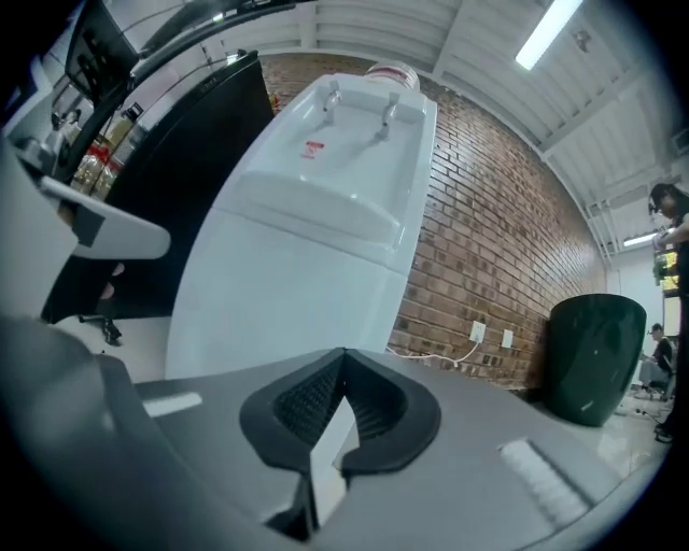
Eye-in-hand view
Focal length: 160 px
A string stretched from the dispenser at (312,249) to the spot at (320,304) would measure 6.6 cm.
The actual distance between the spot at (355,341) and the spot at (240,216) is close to 22.0 cm.
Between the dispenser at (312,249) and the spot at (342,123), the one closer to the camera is the dispenser at (312,249).
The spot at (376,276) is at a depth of 19.0 cm.
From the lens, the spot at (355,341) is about 18.3 cm away.
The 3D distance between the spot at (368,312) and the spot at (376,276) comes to 4.4 cm.
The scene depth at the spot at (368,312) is 18.7 cm.
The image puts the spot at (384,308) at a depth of 18.8 cm.
